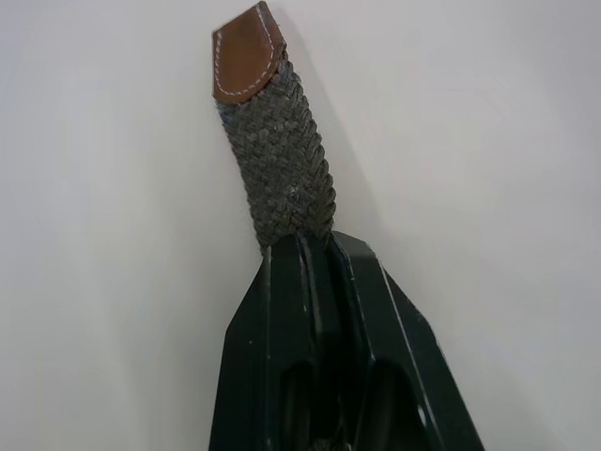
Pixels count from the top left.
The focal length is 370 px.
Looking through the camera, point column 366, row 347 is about 58 millimeters away.
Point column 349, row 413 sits 65 millimeters from the camera.
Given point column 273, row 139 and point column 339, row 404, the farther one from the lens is point column 273, row 139.
